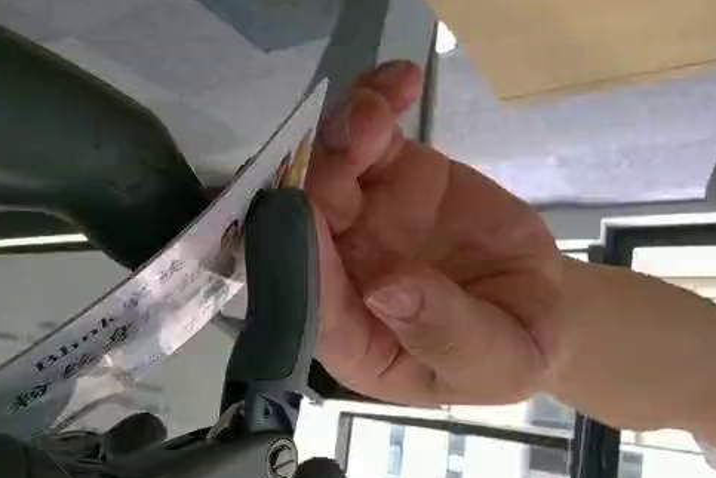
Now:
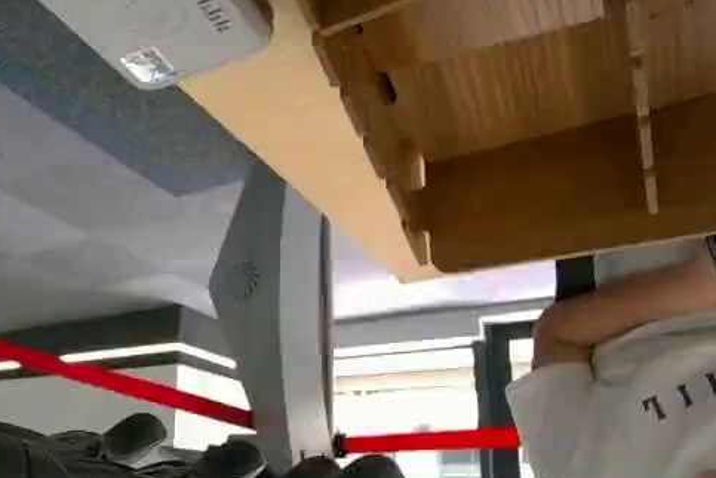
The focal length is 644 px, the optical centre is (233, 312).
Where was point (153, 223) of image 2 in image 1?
[241, 85]
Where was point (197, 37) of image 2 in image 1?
out of view
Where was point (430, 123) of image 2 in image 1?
out of view
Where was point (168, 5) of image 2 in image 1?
out of view
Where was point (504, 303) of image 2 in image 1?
[629, 204]
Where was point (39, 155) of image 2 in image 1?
out of view
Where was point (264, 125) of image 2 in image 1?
out of view
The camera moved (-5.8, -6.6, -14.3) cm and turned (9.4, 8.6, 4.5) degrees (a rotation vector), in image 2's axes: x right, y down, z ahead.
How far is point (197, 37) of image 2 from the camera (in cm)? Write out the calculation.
In image 1: out of view, so can't triangulate
Estimated depth ≈ 31.4 cm
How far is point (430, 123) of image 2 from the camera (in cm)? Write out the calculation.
In image 1: out of view, so can't triangulate
Estimated depth ≈ 31.2 cm
